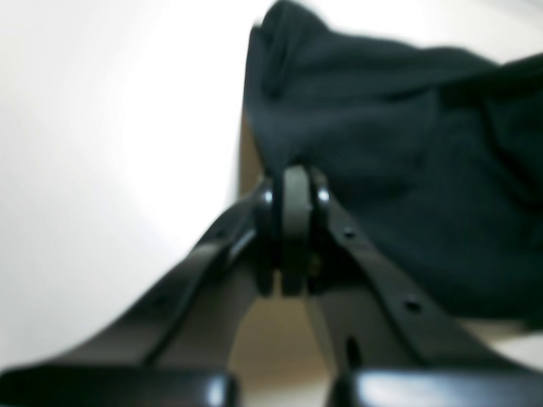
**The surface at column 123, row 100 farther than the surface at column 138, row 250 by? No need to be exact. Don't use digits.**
Four centimetres.

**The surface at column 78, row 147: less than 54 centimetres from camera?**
Yes.

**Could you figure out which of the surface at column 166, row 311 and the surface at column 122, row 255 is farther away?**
The surface at column 122, row 255.

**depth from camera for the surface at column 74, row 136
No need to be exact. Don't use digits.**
Twenty-three centimetres.

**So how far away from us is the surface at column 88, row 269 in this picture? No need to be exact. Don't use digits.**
Twenty centimetres.

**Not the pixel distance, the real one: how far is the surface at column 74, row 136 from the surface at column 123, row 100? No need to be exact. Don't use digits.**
Five centimetres.

